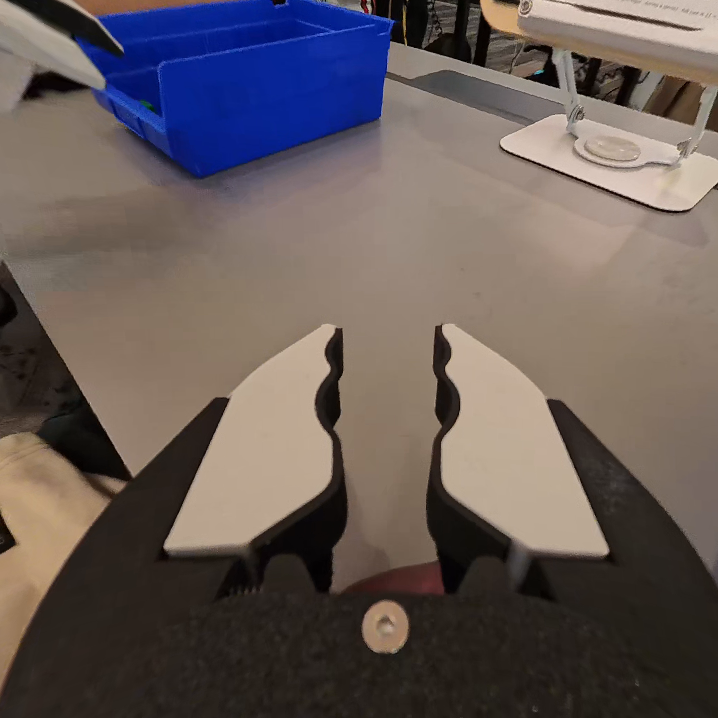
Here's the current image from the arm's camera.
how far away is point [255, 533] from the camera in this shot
2.6in.
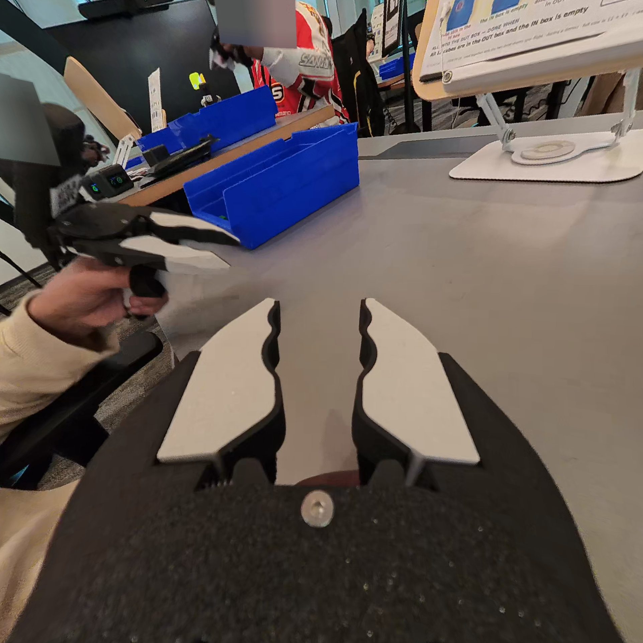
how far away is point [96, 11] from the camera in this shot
97.1in.
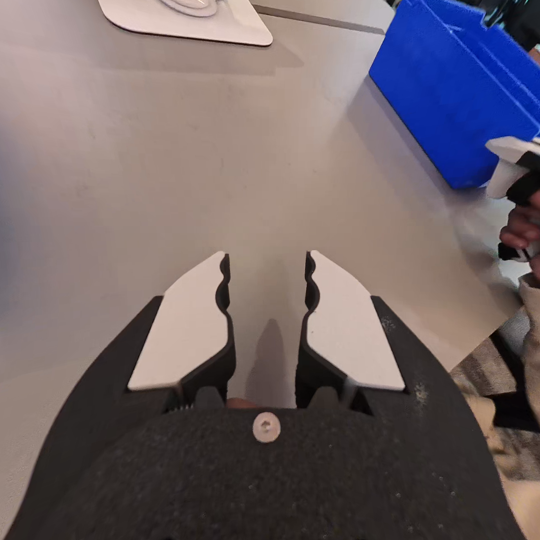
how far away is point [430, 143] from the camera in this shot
13.7in.
